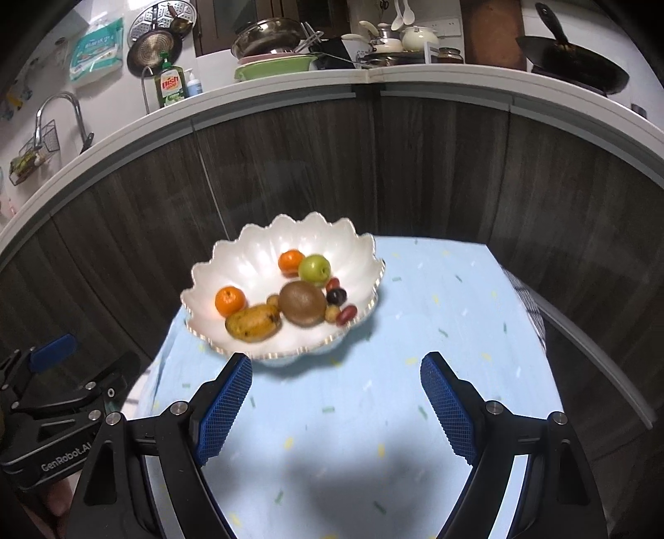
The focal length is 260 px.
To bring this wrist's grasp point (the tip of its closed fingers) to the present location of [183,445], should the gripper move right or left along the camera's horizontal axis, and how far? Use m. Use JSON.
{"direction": "left", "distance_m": 0.045}

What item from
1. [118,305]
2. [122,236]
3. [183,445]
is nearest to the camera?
[183,445]

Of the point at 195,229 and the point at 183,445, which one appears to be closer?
the point at 183,445

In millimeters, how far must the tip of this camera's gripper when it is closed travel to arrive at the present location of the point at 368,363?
178

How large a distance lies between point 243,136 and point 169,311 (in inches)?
18.83

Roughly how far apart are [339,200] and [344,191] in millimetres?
28

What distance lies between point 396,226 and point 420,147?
0.866 ft

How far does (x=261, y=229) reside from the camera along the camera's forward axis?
43.2 centimetres

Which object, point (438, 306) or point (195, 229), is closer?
point (438, 306)

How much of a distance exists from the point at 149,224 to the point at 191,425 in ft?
1.822

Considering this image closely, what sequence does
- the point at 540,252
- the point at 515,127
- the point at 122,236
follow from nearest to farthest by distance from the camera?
the point at 515,127
the point at 540,252
the point at 122,236

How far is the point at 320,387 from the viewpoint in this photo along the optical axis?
0.278 m

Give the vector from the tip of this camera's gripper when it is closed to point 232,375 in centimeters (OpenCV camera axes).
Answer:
(-4.2, 0.0, -3.7)

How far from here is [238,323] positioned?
30.5 cm

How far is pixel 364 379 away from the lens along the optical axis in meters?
0.279

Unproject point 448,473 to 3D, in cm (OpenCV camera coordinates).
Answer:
(11.1, 18.4, 18.2)

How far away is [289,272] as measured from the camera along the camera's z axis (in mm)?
395

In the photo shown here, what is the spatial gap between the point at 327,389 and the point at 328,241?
24.3 centimetres

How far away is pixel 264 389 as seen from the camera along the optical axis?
0.916 ft

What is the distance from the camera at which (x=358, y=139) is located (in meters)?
0.595

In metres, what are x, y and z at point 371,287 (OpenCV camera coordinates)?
(0.045, 0.003, 0.320)

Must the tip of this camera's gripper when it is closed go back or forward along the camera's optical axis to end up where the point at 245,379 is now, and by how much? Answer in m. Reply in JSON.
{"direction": "back", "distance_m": 0.023}

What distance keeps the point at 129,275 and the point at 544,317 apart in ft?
3.000

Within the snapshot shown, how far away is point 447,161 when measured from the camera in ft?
1.479

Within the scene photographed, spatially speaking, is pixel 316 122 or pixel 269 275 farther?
pixel 316 122

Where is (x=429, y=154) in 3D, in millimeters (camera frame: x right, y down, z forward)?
(207, -290, 483)

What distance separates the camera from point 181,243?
512mm
